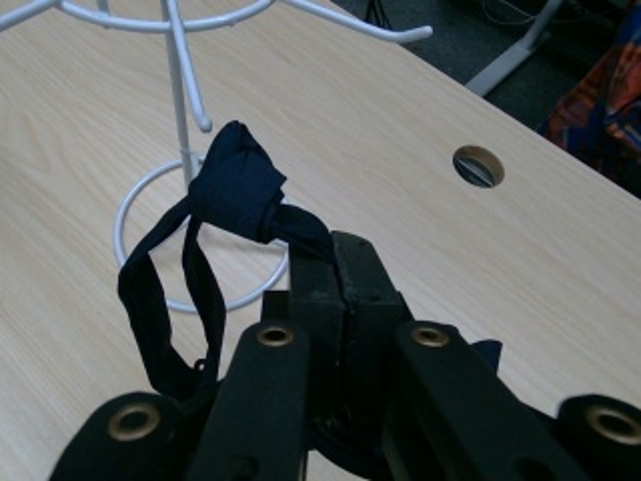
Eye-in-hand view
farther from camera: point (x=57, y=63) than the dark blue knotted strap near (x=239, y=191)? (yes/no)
Yes.

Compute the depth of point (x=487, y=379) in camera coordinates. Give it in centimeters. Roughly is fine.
Around 6 cm.

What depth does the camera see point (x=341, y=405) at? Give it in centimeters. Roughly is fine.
Close to 9 cm.

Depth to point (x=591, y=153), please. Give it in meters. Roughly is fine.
Its depth is about 0.89 m.

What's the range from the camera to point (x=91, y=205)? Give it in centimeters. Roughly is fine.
About 33 cm.

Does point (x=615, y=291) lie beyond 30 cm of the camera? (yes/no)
Yes.

